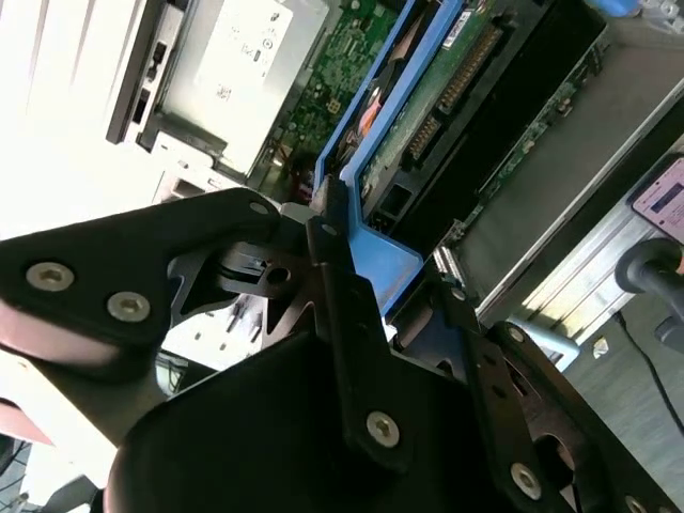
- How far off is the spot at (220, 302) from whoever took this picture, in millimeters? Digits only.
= 103
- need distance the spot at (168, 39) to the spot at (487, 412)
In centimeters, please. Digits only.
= 29.7
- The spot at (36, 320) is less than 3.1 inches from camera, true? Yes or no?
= Yes
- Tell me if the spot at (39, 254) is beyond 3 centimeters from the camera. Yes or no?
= Yes
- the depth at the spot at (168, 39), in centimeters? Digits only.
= 27.6
